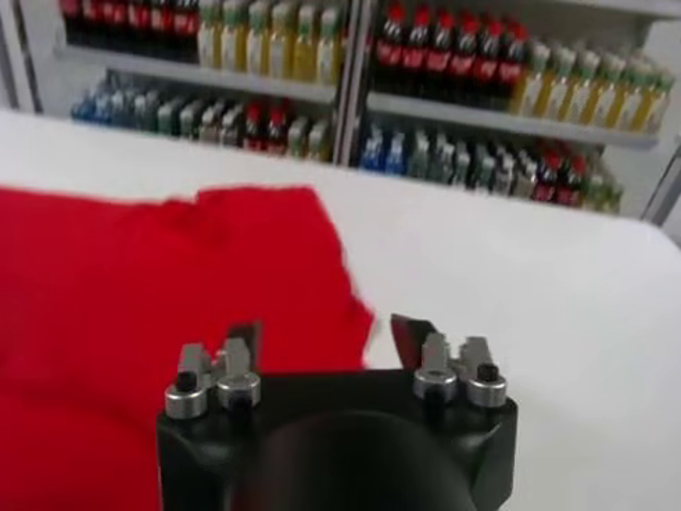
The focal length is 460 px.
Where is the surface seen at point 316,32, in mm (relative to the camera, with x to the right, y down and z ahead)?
(-70, -661, 1369)

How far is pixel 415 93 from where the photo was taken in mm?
1401

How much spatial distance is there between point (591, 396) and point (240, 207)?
1.263 feet

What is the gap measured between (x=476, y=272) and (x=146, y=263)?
0.33 metres

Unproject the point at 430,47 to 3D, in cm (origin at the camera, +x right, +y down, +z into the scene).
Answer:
(26.3, -60.6, 134.7)

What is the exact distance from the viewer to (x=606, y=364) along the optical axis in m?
0.40

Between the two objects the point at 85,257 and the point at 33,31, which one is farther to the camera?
the point at 33,31

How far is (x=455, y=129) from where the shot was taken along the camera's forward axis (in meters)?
1.64

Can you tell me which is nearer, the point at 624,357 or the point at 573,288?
the point at 624,357

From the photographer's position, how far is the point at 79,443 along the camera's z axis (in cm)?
27.3

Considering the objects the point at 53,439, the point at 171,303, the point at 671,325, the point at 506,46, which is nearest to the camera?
the point at 53,439

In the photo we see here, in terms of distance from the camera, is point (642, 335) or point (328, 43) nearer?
point (642, 335)

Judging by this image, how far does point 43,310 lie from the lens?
0.36 m

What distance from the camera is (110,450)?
0.891 feet

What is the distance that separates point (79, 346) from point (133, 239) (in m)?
0.15

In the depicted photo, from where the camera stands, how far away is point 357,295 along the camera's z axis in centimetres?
42.6

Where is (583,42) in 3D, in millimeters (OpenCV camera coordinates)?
(815, -715, 1545)

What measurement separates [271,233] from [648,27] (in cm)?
169.0

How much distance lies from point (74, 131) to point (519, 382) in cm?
67.4

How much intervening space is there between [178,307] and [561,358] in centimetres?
32.9

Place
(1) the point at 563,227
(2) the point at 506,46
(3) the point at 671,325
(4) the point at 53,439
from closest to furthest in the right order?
(4) the point at 53,439
(3) the point at 671,325
(1) the point at 563,227
(2) the point at 506,46

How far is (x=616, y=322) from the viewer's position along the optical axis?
449 millimetres

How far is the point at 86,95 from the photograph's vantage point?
1.54 meters
